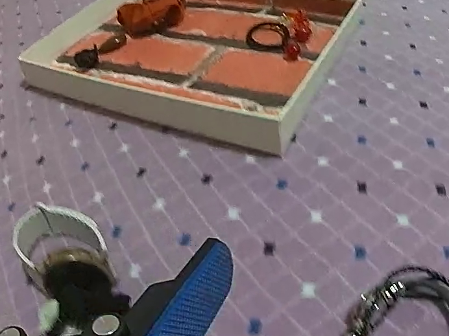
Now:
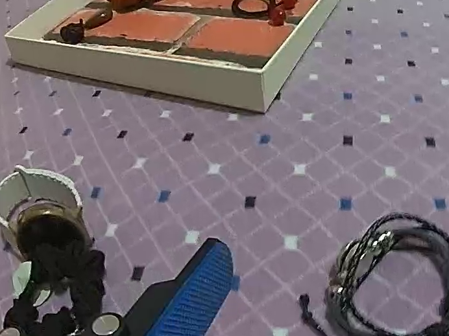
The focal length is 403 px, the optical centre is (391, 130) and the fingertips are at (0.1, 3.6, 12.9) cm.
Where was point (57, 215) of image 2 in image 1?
[84, 261]
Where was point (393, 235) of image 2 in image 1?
[405, 285]
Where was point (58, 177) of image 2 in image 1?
[79, 217]
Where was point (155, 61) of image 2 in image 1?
[172, 100]
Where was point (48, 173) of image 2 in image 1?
[69, 212]
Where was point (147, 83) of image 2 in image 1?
[164, 119]
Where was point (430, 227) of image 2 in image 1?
[439, 278]
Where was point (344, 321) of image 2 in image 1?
out of view
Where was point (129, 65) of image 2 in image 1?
[145, 100]
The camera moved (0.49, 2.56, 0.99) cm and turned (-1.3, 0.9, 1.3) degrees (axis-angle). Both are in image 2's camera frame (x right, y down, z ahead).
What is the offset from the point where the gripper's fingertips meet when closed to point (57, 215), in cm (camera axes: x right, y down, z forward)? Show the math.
Same point in image 1: (84, 261)
Lens distortion: too large to triangulate
Estimated depth: about 14.6 cm
Right of the camera: about -16.8 cm
Down from the camera: about 4.3 cm
Offset = (right, down, depth) - fingertips = (-16.8, 4.3, 14.6) - (0.1, 3.6, 12.9) = (-16.9, 0.7, 1.7) cm
Would the fingertips close on that exact spot? no
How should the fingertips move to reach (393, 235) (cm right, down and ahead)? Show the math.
Same point in image 1: (405, 285)
Lens distortion: too large to triangulate
Estimated depth: about 19.3 cm
Right of the camera: about 0.1 cm
Down from the camera: about 5.2 cm
Offset = (right, down, depth) - fingertips = (0.1, 5.2, 19.3) - (0.1, 3.6, 12.9) = (0.0, 1.6, 6.4) cm
Would the fingertips close on that exact spot? no
